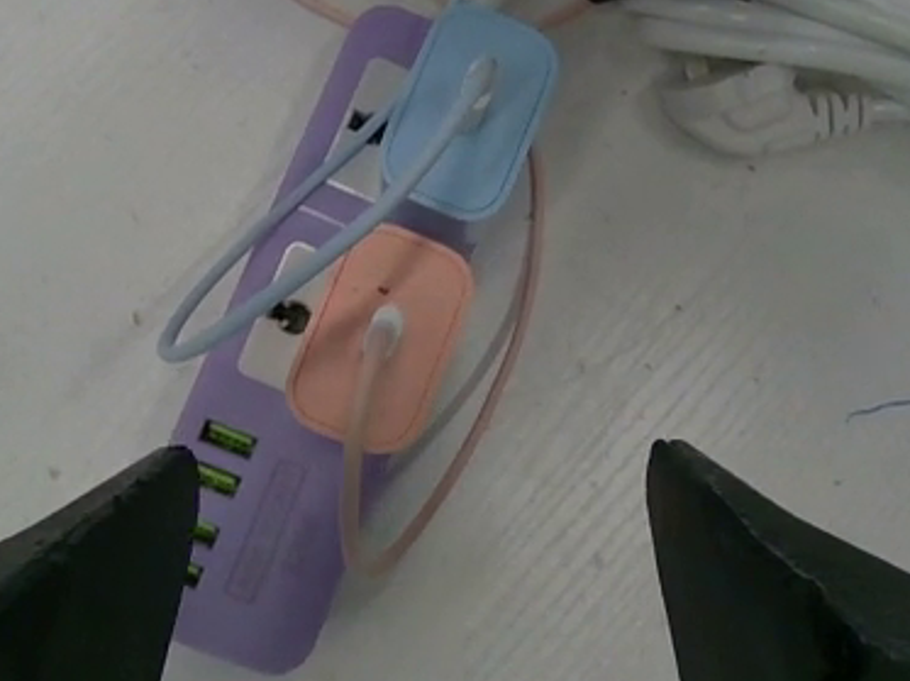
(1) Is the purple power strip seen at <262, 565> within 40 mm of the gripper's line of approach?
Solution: No.
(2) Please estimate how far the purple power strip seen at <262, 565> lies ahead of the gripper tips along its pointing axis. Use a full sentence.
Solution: The purple power strip seen at <262, 565> lies ahead of the gripper tips, along the gripper axis, by 0.7 in.
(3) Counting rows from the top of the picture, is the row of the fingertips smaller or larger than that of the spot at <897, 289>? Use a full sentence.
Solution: The row number is larger for the fingertips.
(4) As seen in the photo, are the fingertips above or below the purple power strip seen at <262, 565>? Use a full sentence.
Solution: The fingertips appear above the purple power strip seen at <262, 565> in the photo.
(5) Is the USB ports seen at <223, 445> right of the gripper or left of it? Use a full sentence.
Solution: Relative to the gripper, the USB ports seen at <223, 445> is on the left.
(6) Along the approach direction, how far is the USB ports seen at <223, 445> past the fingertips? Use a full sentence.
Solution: Depth-wise, along the approach, the USB ports seen at <223, 445> lies in front of the fingers by 1.6 in.
